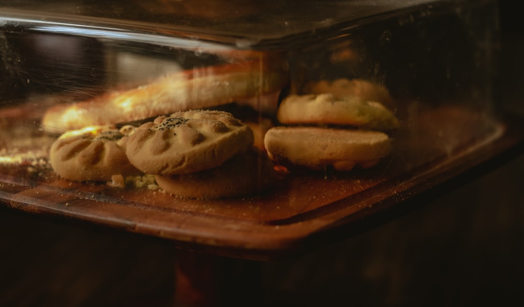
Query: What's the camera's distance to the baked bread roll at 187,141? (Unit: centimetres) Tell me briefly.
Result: The distance from the camera to the baked bread roll at 187,141 is 49.6 cm.
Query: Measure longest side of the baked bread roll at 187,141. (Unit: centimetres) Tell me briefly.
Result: The real-world length of the baked bread roll at 187,141 comes to approximately 7.8 cm.
